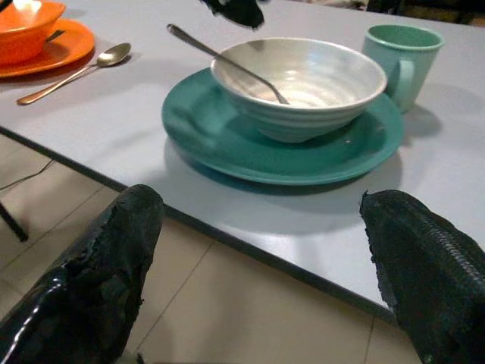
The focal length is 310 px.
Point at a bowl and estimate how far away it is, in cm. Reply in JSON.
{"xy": [327, 81], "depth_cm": 30.9}
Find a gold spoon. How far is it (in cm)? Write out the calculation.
Pixel: (115, 54)
Edge pixels: (18, 103), (131, 47)
Size in the image = √((131 − 18)² + (103 − 47)²) = 126 px
Real size ≈ 17.3 cm
Distance from the camera = focal length × real size ÷ size in the image = 310 × 17.3 ÷ 126 = 42.6 cm
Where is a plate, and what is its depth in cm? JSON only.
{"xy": [223, 139], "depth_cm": 29.2}
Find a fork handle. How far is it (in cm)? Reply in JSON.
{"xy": [32, 98], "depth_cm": 35.8}
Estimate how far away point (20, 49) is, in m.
0.399
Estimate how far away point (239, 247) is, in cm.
22.0
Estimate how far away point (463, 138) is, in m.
0.307
